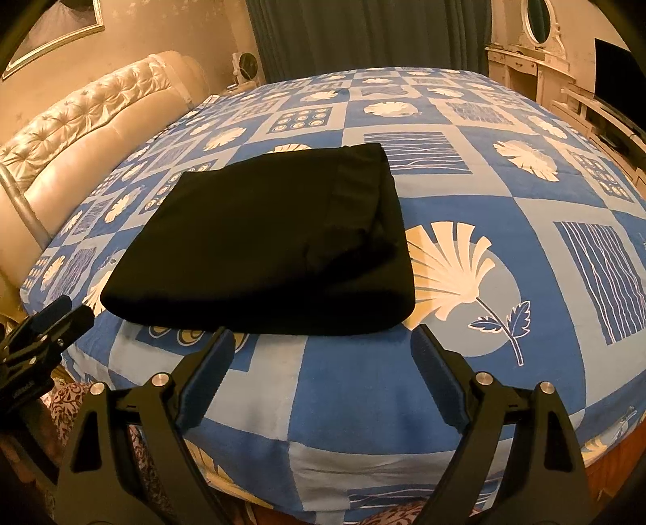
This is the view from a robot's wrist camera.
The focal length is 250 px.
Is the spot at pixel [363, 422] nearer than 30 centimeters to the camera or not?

yes

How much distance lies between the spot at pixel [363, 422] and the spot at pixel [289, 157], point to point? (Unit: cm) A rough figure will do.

~25 centimeters

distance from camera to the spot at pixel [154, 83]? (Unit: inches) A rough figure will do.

~38 inches

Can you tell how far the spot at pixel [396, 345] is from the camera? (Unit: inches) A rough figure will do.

~6 inches

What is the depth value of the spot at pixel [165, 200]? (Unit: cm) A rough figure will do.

~28 centimeters

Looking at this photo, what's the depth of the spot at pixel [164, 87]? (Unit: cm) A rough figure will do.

~103 centimeters

